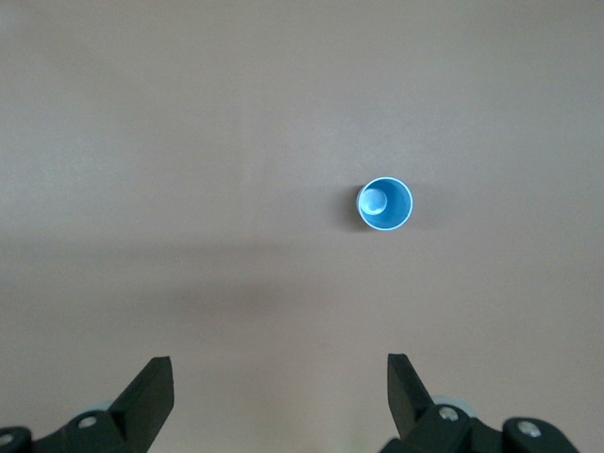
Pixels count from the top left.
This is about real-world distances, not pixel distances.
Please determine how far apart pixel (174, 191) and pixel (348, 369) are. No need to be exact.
18 inches

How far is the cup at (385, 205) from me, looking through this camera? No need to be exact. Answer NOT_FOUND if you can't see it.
25 inches

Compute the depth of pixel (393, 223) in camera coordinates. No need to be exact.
23 inches

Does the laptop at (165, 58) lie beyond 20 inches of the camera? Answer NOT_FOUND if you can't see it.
NOT_FOUND

